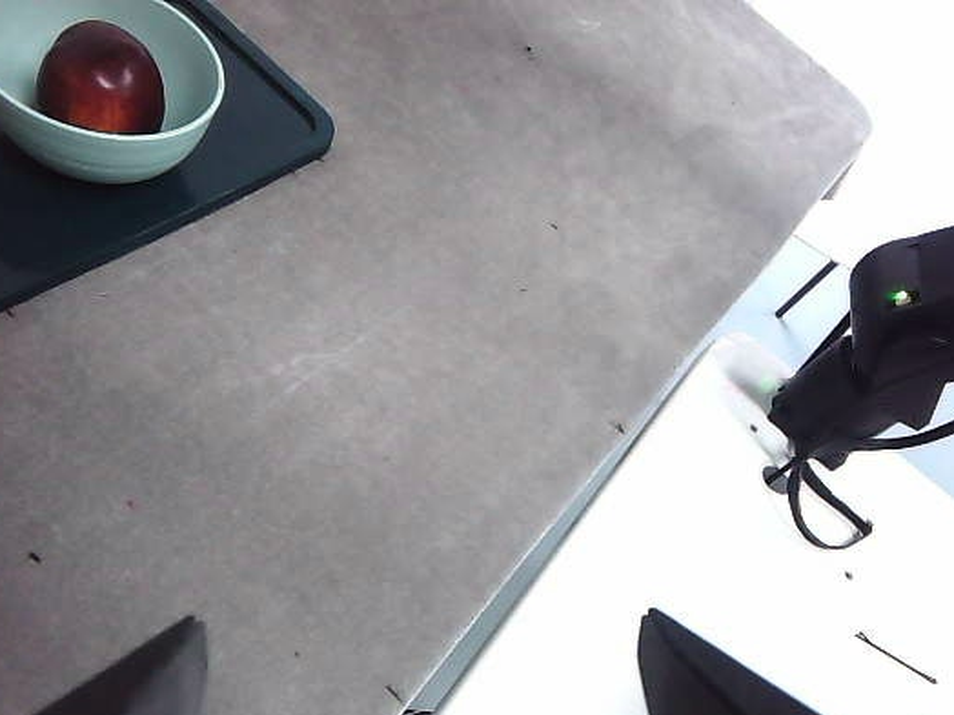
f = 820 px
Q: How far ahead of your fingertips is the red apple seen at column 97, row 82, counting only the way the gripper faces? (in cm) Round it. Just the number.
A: 33
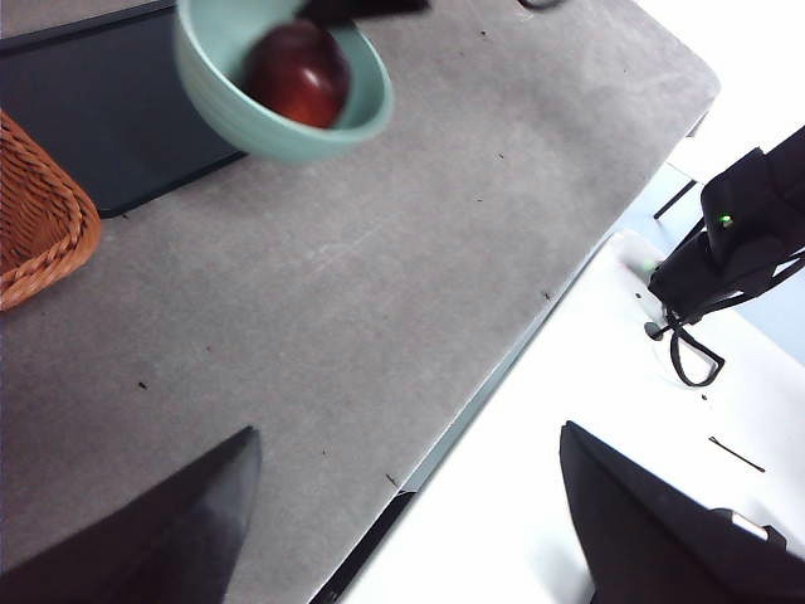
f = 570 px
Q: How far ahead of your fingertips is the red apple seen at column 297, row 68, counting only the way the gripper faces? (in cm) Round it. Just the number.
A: 28
